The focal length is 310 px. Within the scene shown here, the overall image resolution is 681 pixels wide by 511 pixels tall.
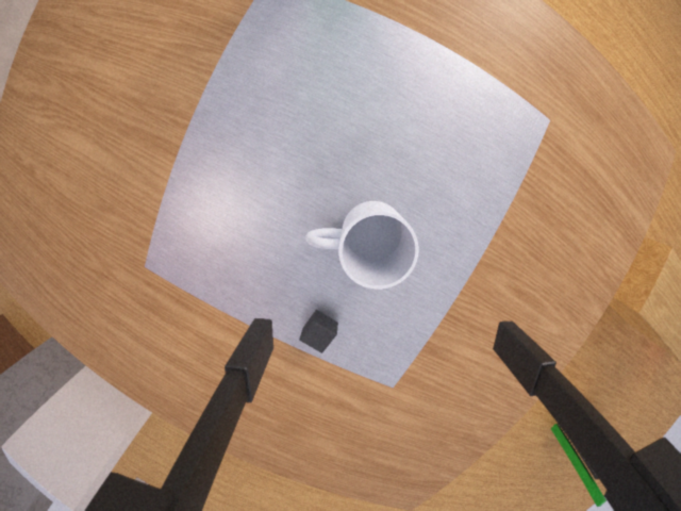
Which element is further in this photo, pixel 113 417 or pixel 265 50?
pixel 113 417

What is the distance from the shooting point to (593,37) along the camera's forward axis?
3.091 ft

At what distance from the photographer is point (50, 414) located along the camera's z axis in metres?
0.819

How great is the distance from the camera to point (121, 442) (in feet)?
3.199

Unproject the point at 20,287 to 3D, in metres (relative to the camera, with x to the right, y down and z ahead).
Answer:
(-0.720, 0.073, 0.434)

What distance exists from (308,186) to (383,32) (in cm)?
21.4

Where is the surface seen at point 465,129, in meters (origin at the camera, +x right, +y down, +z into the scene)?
(0.150, -0.152, 0.334)

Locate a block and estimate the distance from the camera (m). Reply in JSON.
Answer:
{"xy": [319, 331], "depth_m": 0.375}

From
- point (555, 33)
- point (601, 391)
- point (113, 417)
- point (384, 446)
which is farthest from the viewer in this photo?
point (601, 391)

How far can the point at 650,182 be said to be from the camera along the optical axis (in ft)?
1.074

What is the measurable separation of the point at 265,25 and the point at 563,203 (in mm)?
457

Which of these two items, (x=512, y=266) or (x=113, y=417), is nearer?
(x=512, y=266)

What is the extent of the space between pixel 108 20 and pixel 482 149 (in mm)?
594

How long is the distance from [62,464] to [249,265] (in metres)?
1.329

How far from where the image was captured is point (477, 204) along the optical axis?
35.9 cm

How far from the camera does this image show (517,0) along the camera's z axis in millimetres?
274

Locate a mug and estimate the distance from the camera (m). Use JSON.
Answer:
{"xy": [371, 245], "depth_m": 0.374}

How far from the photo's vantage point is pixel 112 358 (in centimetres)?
45.7

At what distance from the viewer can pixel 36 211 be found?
1.258 feet
